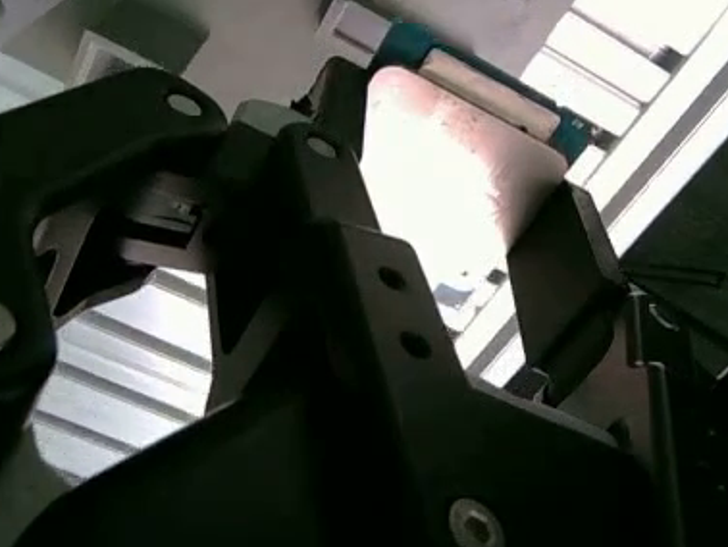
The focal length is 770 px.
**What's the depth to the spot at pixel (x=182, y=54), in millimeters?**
Approx. 260 mm

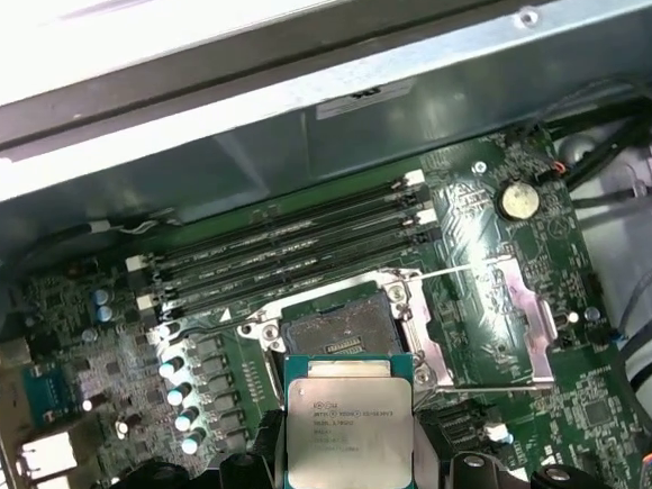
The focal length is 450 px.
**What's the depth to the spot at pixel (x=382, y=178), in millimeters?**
Approx. 243 mm

